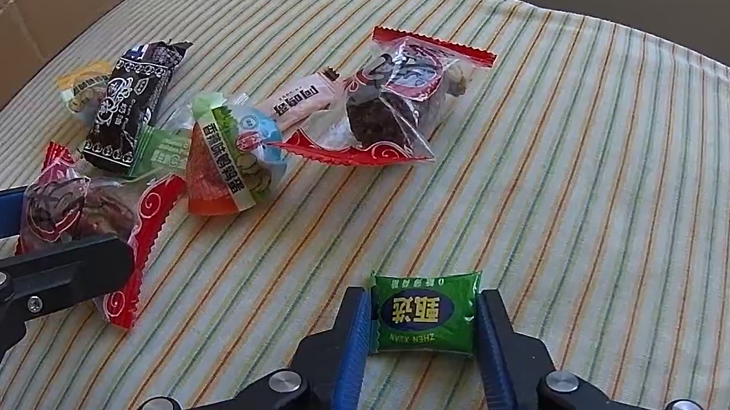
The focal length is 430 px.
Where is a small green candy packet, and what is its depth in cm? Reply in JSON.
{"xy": [416, 313], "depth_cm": 11.8}
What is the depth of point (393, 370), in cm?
11.7
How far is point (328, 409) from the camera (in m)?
0.071
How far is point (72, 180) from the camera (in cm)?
11.0
